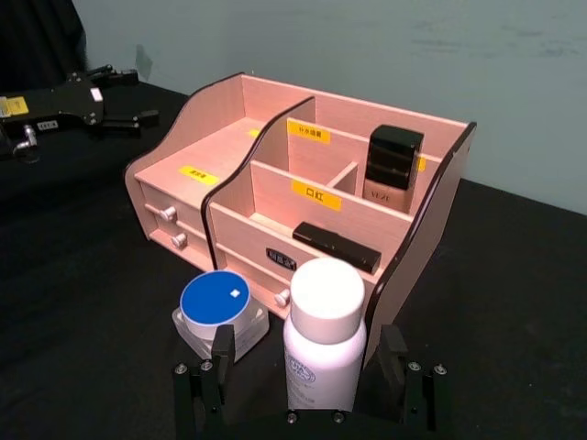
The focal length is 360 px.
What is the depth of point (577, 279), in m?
0.343
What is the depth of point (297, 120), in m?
0.357
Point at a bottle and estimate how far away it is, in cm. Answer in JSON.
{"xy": [325, 332], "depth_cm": 16.3}
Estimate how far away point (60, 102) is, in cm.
37.9
